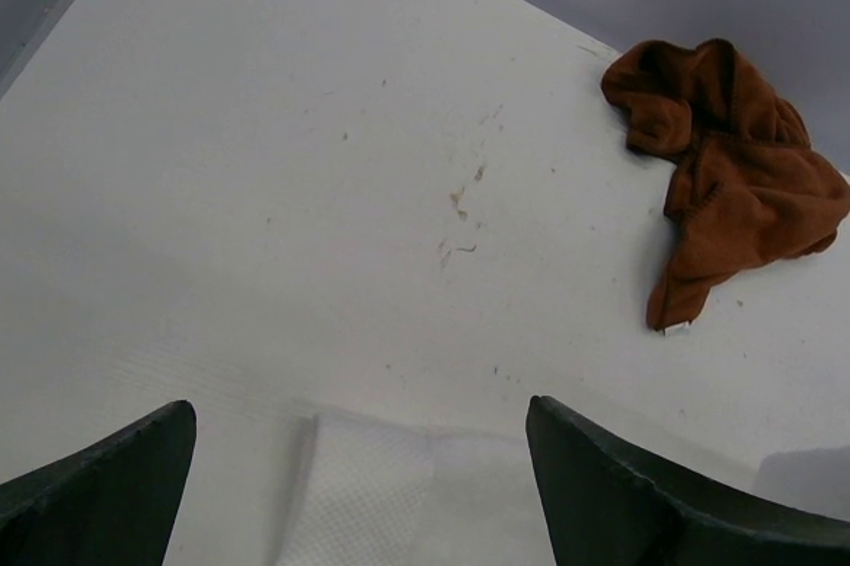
fingertip plane to the plain white terry-cloth towel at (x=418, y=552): 3.8 centimetres
the plain white terry-cloth towel lateral offset from jaws: 2.3 centimetres right
